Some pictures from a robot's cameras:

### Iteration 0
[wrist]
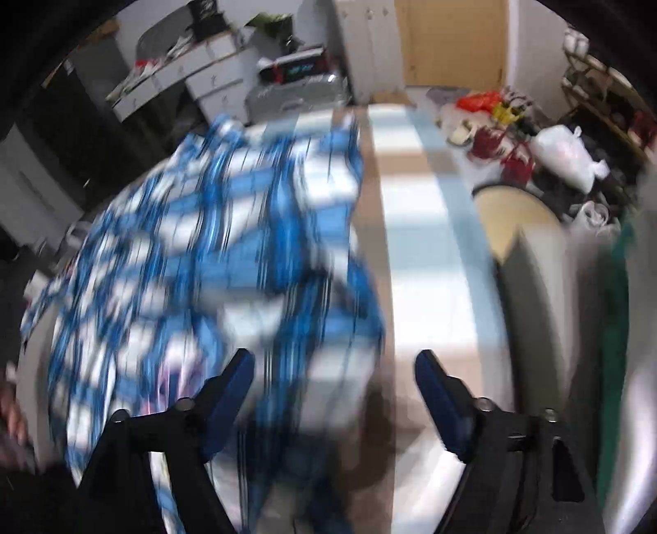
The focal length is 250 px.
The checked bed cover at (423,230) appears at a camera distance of 21 cm.
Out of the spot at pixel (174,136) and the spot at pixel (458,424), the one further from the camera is the spot at pixel (174,136).
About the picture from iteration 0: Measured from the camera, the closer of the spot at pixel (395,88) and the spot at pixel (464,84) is the spot at pixel (395,88).

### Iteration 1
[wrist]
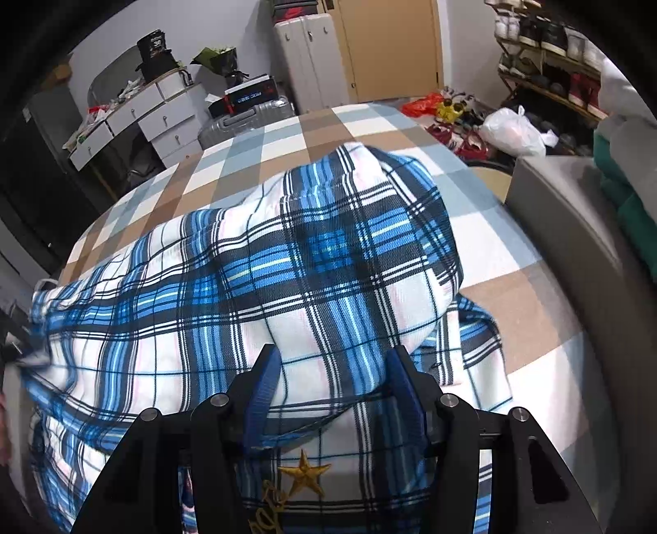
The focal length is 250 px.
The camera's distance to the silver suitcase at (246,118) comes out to 87 cm.

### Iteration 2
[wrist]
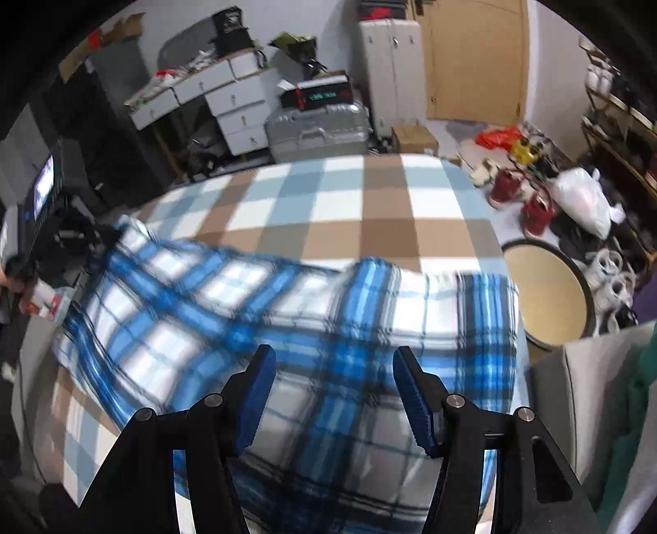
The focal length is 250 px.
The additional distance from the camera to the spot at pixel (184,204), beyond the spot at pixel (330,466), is 27 cm.
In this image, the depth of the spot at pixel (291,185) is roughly 35 cm.

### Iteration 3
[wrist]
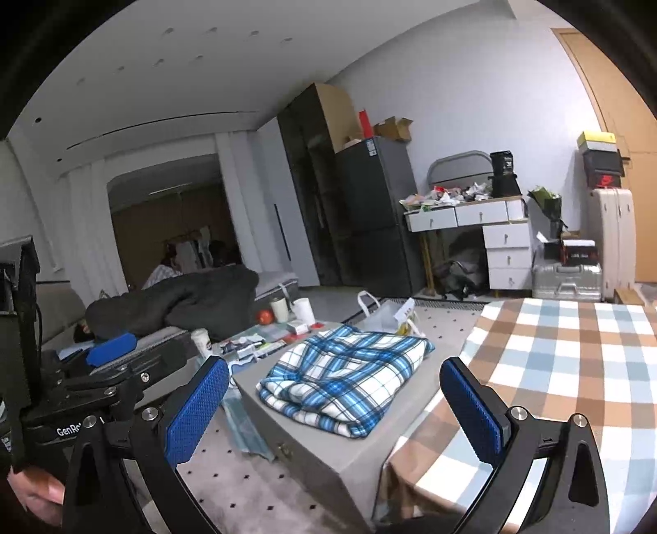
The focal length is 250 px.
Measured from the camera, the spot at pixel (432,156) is 175 cm away.
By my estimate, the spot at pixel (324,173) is 203 cm from the camera.
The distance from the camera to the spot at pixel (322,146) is 193 cm.
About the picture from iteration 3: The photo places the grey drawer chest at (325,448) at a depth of 25 cm.
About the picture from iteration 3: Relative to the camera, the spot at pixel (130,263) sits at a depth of 229 cm.
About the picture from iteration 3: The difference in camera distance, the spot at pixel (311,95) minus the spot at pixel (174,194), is -85 cm.
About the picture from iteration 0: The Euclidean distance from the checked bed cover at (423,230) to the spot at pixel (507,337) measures 12 cm.
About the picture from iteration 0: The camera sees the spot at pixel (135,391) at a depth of 18 cm.
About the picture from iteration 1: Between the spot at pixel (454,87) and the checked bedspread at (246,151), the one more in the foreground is the checked bedspread at (246,151).
